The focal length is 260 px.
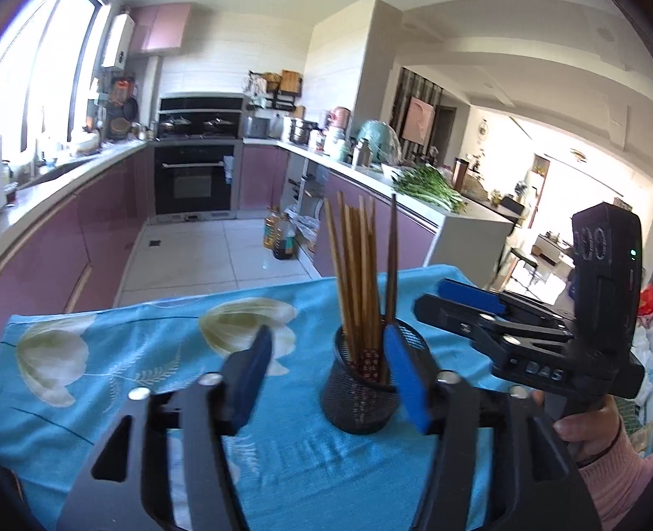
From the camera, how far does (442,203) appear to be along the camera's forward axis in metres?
0.811

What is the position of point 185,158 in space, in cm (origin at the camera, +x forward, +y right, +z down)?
(184.2, -123.3, -93.0)

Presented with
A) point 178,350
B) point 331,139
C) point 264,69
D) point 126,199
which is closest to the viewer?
point 178,350

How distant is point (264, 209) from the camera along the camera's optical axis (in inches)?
97.46

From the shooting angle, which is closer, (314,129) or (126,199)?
(126,199)

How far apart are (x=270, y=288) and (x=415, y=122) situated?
12.613ft

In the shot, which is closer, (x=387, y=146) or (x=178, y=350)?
(x=178, y=350)

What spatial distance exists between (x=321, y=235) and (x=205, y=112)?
68.55 inches

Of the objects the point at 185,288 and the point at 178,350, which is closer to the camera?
the point at 178,350

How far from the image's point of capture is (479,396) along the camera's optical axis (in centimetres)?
6.5

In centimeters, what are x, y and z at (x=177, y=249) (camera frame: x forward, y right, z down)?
(175.4, -116.5, -12.5)

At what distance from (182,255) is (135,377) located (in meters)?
1.740

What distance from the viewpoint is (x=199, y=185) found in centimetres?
203.5

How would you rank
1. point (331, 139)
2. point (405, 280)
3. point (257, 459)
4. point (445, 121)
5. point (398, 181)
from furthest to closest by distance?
point (445, 121) > point (331, 139) > point (398, 181) > point (405, 280) > point (257, 459)

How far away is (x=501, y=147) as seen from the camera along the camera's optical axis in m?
4.054

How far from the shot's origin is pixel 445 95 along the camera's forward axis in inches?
127.92

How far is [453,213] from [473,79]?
3569 mm

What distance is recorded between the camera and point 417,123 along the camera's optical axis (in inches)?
127.47

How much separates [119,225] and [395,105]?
3566 mm

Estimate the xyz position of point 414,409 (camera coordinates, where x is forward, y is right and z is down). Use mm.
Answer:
(76, 31, 51)

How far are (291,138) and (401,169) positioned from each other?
134.3 cm

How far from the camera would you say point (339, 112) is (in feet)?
5.240

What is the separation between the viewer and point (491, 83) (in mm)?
2390
